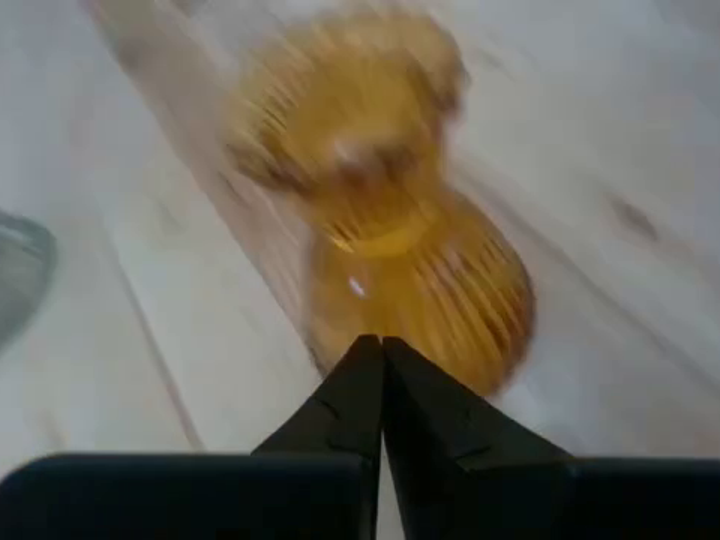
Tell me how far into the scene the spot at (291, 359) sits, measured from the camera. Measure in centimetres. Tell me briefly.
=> Estimated at 15.4 centimeters.
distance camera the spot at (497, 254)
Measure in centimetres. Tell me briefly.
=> The spot at (497, 254) sits about 14.9 centimeters away.
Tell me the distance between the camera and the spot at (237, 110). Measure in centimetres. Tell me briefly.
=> Its depth is about 21.4 centimeters.
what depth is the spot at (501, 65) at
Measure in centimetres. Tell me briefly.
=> It's roughly 18.9 centimeters from the lens.
